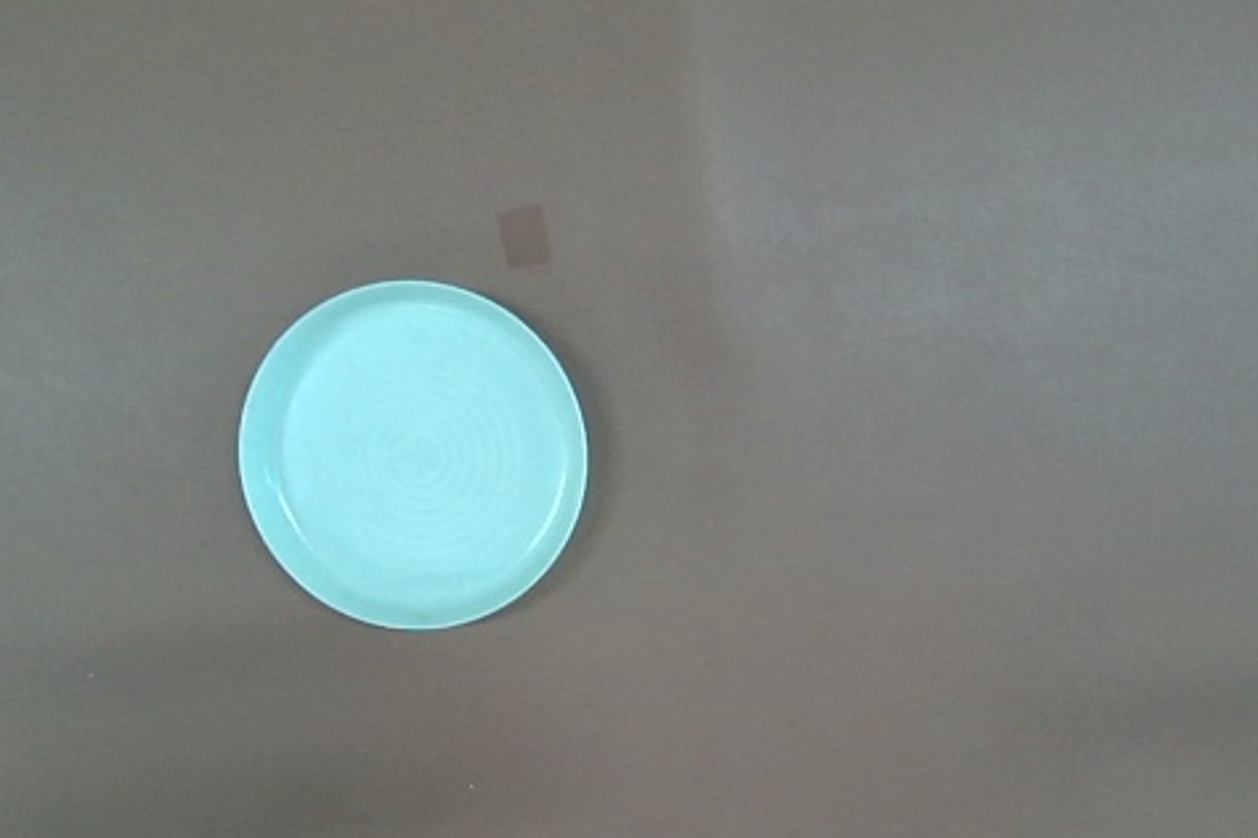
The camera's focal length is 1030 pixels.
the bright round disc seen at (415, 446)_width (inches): 7.3
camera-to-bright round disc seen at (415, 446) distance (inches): 22.0
